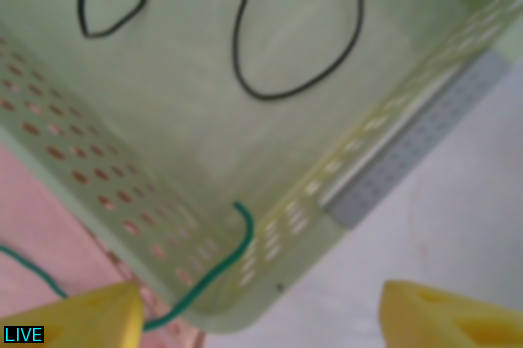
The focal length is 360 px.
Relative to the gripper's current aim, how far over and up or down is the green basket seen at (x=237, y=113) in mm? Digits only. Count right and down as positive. [-13, -11]
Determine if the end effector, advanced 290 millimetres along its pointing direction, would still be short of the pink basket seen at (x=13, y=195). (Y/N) N.
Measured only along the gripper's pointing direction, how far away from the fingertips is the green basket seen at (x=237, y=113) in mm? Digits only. 130
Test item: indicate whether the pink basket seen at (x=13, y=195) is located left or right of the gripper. left
